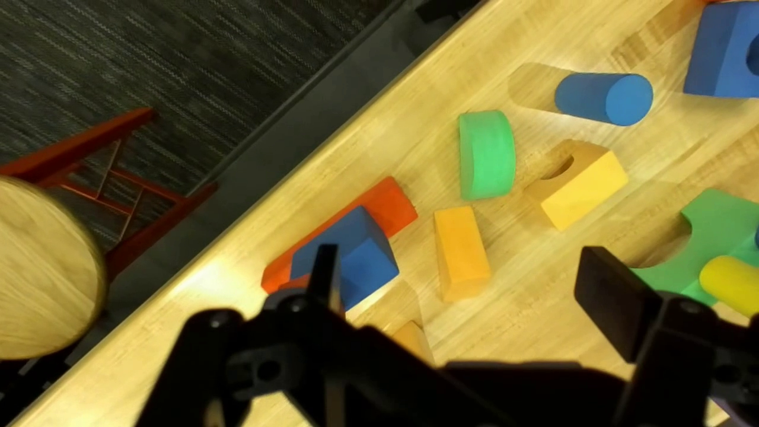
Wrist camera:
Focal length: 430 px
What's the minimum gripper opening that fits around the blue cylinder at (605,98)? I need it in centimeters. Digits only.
3.9

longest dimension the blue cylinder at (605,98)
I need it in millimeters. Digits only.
82

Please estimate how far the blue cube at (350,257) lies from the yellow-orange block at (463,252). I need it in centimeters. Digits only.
13.7

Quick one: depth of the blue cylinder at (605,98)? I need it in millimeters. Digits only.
321

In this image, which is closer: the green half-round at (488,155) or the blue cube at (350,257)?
blue cube

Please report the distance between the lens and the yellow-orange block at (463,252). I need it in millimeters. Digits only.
397

